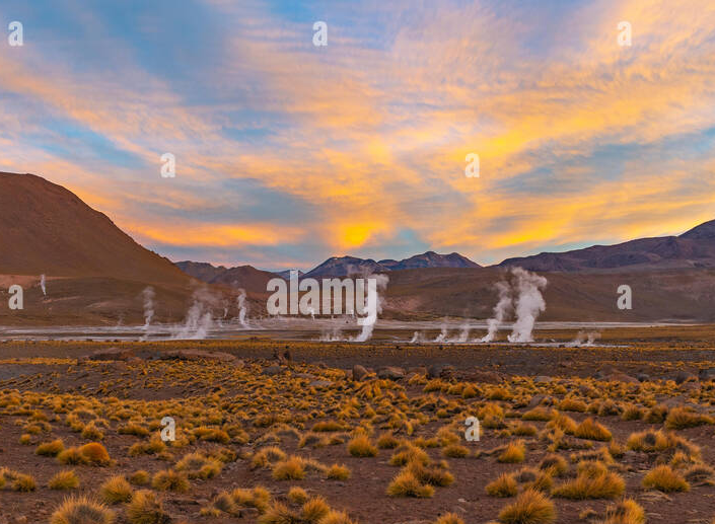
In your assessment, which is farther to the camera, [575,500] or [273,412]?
[273,412]

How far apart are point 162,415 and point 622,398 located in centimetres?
1749

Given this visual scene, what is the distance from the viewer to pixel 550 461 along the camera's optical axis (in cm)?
1194

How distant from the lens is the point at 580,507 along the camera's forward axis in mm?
9213

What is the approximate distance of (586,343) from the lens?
7559cm

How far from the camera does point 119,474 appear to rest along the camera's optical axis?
1118cm

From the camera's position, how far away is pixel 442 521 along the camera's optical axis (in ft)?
26.6

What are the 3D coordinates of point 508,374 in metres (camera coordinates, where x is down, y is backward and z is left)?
(7.28, -38.07, -9.49)

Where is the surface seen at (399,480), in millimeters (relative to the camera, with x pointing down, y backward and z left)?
(3941, -10393, -738)

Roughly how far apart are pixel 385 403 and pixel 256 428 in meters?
6.77

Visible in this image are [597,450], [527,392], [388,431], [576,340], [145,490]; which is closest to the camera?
[145,490]

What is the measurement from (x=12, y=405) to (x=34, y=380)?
16896mm

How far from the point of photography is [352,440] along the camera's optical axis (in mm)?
14343

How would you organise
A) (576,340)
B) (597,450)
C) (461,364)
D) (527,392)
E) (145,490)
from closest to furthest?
(145,490), (597,450), (527,392), (461,364), (576,340)

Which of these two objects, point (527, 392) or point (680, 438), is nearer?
point (680, 438)

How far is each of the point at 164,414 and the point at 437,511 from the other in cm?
1365

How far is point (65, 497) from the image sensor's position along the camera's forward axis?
9.52 meters

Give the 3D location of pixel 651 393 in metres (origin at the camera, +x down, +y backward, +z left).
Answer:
(5.56, -25.10, -12.09)

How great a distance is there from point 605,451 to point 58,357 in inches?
2029

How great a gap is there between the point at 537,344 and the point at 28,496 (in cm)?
6845

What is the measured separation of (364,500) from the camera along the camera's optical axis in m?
10.1

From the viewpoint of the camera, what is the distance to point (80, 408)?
20.3m

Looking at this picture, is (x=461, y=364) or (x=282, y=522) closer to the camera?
(x=282, y=522)
